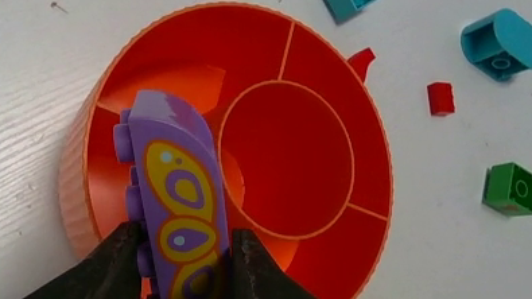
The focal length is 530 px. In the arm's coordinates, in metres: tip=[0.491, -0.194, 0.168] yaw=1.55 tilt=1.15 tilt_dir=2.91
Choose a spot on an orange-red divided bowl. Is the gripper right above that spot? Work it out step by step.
Orange-red divided bowl: at (287, 108)
Going straight down, the gripper lands at: (187, 237)
Offset right in the image ≈ 0.062 m
Offset up in the image ≈ 0.061 m
Image right, in the arm's axes = (cos(yaw), sin(yaw)) = (cos(1.55), sin(1.55)) = (0.021, 1.000)
Image up, in the arm's axes = (-sin(yaw), cos(yaw)) = (-1.000, 0.021)
Move = offset right × image right + offset up × image up = 0.062 × (0.021, 1.000) + 0.061 × (-1.000, 0.021) = (-0.060, 0.063) m
New position = tip + move = (0.491, -0.194) + (-0.060, 0.063) = (0.431, -0.131) m
Length of the move = √((-0.060)² + 0.063²) = 0.087 m
Lined up (within 0.02 m)? 0.087 ≥ 0.02, so no
